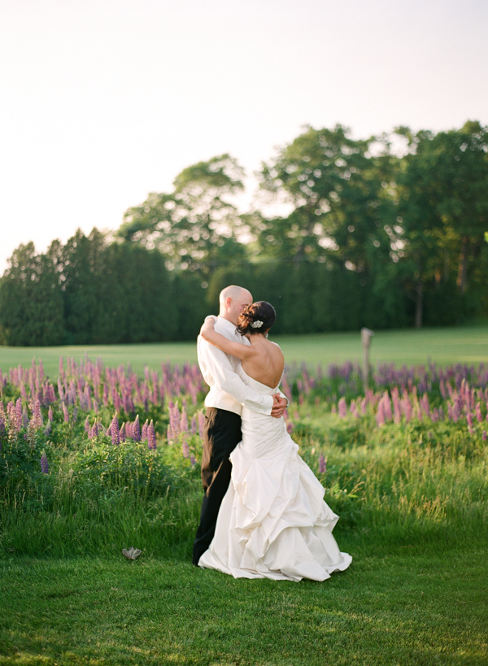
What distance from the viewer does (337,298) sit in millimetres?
24656

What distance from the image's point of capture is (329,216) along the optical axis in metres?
30.3

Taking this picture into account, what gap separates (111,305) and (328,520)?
6.29m

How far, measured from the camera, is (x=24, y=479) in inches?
166

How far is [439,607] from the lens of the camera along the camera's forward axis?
3.14m

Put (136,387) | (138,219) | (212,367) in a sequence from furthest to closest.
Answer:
(138,219) > (136,387) > (212,367)

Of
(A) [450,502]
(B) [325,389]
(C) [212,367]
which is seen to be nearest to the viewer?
(C) [212,367]

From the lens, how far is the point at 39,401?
546cm

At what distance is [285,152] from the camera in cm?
3272

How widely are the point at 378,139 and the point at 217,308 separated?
2027cm

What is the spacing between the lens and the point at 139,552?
12.6 feet

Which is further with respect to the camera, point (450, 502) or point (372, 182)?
point (372, 182)

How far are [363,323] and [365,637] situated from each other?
918 inches

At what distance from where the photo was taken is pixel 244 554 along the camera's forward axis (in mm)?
3648

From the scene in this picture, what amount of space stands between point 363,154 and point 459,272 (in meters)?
12.1

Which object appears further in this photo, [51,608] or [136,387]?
[136,387]

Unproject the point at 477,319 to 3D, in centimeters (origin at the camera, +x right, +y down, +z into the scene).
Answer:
(981, -55, 2220)

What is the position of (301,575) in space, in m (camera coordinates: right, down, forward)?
(0.38, 1.62, 3.55)

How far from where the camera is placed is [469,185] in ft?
66.7

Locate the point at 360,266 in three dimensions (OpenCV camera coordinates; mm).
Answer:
(6242, -3567, 28312)

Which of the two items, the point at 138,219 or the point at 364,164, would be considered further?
the point at 364,164

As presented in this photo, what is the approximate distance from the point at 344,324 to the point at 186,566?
21.9m

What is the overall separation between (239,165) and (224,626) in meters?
30.9
